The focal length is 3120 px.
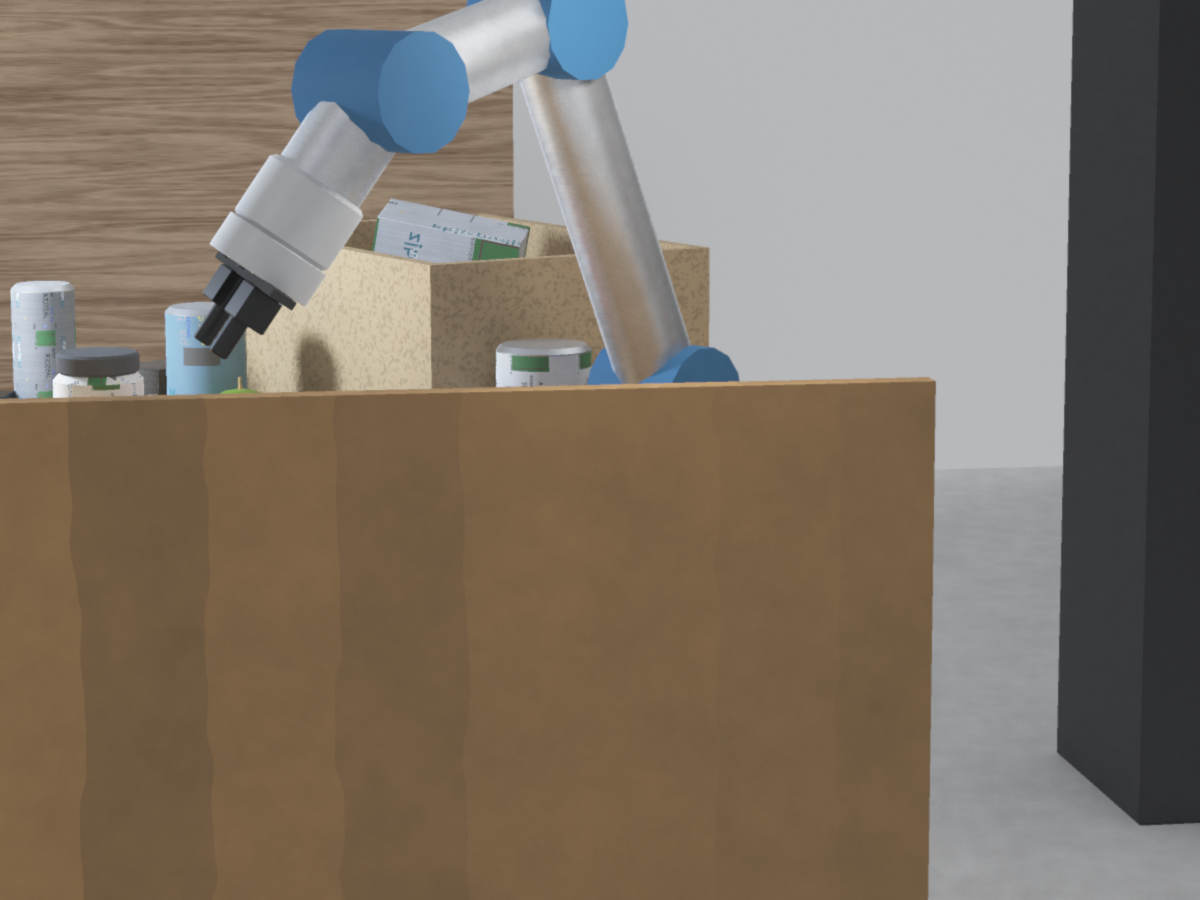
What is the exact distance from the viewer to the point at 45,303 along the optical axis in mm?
2614

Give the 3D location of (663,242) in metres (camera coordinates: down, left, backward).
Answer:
(-0.173, -0.053, -2.606)

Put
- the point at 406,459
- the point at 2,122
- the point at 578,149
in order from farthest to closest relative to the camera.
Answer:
the point at 2,122
the point at 578,149
the point at 406,459

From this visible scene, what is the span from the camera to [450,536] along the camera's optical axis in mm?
2036

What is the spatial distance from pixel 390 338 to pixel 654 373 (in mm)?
330

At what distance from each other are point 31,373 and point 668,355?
65.1 centimetres

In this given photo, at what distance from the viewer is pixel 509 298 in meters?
2.47

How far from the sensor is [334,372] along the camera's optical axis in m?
2.59

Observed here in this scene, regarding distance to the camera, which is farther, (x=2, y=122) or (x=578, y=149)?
(x=2, y=122)

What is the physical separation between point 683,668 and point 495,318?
485 millimetres

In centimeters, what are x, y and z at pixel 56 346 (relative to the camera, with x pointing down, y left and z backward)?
(-8.7, 45.6, -262.3)

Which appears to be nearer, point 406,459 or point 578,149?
point 406,459

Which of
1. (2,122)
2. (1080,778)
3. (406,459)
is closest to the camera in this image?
(406,459)

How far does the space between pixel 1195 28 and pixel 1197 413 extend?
52.6 centimetres

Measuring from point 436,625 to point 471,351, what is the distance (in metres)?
0.46

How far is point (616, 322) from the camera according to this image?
87.74 inches

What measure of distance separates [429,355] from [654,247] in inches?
11.49

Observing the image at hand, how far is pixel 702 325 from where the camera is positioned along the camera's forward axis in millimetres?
2570

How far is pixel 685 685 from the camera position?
2075mm

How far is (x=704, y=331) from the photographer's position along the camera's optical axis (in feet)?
8.44

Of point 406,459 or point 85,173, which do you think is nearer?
point 406,459

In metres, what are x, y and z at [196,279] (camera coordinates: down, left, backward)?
(-0.221, 0.524, -4.056)

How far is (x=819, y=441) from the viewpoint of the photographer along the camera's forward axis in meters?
2.06
